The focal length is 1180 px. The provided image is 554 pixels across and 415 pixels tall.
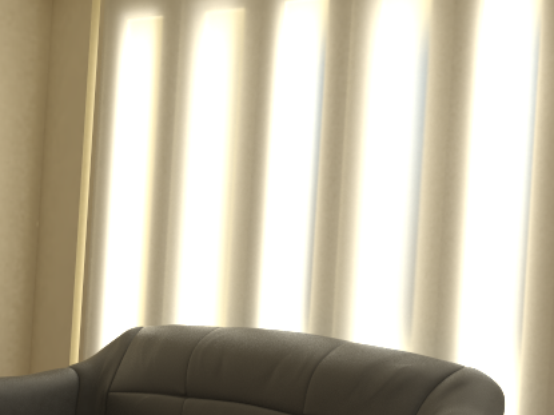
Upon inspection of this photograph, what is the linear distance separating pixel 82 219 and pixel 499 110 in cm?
267

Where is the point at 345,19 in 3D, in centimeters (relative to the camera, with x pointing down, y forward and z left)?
(-81, 516, -30)

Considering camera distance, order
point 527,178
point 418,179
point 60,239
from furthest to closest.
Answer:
point 60,239, point 418,179, point 527,178

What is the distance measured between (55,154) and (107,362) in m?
1.51

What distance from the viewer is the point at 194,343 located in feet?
16.9

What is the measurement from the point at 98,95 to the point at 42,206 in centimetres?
72

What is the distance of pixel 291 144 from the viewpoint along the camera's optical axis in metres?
5.33

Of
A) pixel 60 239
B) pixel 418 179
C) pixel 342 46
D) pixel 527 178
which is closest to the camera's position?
pixel 527 178

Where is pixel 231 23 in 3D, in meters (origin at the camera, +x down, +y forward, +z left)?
(-0.86, 5.66, 0.21)

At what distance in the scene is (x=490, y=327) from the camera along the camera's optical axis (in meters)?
4.51

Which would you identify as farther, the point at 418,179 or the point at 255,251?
the point at 255,251

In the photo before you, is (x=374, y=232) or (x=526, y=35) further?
(x=374, y=232)

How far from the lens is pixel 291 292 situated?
5.27 m

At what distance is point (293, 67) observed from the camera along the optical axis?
211 inches

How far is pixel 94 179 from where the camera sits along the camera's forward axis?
20.7 feet

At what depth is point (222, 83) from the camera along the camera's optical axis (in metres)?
5.67

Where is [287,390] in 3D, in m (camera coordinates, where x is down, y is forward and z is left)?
(0.72, 4.66, -0.04)

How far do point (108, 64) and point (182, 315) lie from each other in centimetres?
141

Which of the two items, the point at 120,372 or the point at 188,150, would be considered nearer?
the point at 120,372

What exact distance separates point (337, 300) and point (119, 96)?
181cm

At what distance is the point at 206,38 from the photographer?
577 cm

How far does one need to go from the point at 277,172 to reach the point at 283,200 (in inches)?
5.3

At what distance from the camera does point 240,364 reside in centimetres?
487
